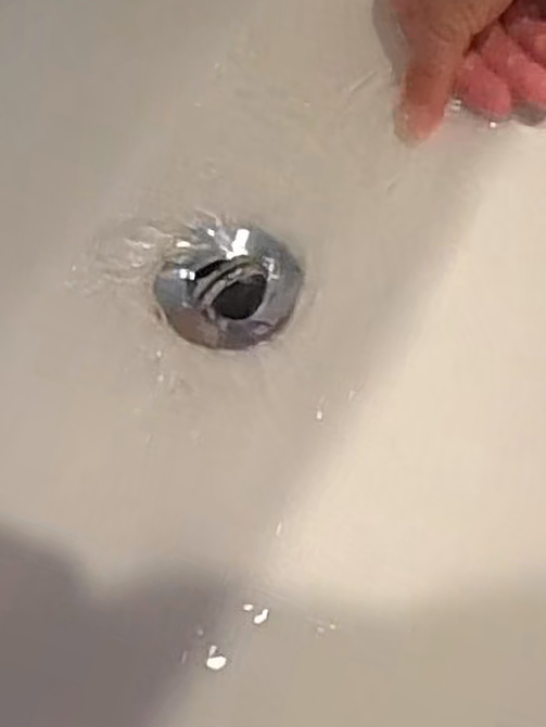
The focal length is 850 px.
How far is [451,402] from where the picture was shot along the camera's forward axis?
307 mm

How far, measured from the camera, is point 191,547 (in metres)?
0.295

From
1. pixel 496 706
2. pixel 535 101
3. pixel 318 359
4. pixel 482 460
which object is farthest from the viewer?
pixel 535 101

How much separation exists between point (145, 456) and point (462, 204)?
165mm

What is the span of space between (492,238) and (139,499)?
17.1 centimetres

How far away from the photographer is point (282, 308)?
1.122 feet

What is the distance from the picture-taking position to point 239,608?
0.284 metres

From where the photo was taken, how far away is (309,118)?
1.237ft

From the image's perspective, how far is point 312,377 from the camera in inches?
12.84

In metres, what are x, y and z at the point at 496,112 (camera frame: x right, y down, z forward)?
(0.099, -0.111, 0.375)

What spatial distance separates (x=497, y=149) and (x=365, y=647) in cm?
21.4

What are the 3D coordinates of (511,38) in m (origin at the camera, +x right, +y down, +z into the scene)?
(0.106, -0.144, 0.372)

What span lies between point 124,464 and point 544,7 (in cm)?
27.2

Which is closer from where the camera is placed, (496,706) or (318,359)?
(496,706)

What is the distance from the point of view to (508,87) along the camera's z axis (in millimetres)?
373

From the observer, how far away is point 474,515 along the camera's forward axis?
27.6cm

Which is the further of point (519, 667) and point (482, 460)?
point (482, 460)

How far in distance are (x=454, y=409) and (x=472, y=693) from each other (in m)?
0.095

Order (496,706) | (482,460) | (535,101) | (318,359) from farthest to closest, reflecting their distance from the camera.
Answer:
(535,101) → (318,359) → (482,460) → (496,706)

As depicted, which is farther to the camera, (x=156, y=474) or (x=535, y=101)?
(x=535, y=101)

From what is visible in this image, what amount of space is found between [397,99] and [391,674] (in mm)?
237

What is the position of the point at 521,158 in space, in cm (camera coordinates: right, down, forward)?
(10.5, -8.7, 36.1)

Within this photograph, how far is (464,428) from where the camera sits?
0.981 ft
